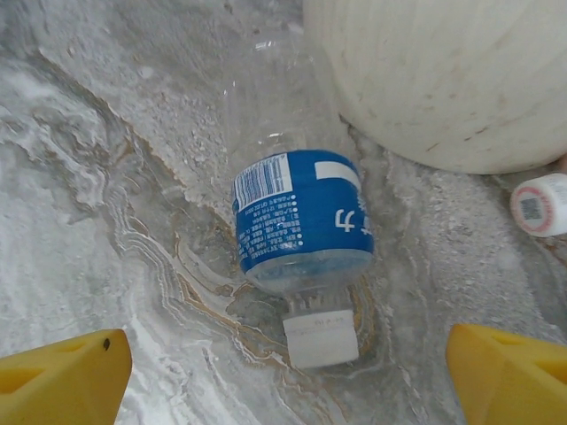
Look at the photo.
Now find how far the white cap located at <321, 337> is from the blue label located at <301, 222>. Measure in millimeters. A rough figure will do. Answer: 48 millimeters
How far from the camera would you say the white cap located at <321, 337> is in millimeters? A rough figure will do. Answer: 140 millimeters
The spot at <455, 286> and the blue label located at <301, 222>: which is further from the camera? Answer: The spot at <455, 286>
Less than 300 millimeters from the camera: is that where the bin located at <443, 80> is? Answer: Yes
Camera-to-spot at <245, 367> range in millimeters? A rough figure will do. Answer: 178 millimeters
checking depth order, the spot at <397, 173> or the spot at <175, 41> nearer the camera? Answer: The spot at <397, 173>
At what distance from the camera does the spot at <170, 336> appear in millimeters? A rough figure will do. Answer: 183 millimeters
